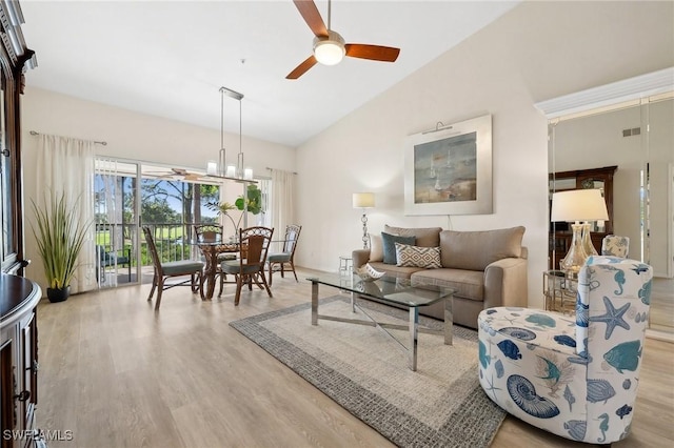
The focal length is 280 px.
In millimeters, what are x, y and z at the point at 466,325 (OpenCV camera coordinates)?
(1249, 984, 2697)

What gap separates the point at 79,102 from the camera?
153 inches

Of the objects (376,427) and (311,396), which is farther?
(311,396)

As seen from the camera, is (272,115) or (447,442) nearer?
(447,442)

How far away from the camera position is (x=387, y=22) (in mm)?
3113

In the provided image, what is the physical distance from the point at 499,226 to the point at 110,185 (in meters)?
5.45

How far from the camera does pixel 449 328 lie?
2.28 metres

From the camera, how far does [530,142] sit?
124 inches

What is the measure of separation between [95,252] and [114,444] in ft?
12.0

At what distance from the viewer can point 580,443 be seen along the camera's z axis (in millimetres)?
1318

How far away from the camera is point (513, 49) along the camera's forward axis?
323 cm

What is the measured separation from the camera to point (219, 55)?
3.28 m

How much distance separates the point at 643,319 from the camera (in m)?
1.24

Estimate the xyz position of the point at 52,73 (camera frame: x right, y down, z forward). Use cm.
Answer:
(-343, -182, 335)

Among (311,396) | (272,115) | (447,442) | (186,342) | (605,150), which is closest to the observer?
(447,442)

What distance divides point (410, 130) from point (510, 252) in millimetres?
2266

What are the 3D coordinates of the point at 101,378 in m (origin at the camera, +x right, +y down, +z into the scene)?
(-1.55, 1.01, 1.83)

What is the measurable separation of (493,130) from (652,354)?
8.40ft

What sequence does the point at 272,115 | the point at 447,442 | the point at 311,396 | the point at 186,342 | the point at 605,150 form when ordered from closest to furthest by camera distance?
the point at 447,442 < the point at 311,396 < the point at 186,342 < the point at 605,150 < the point at 272,115

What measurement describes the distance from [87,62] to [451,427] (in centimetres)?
487

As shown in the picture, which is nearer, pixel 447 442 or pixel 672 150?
pixel 447 442

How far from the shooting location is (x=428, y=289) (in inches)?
94.1

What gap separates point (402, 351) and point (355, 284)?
70 cm
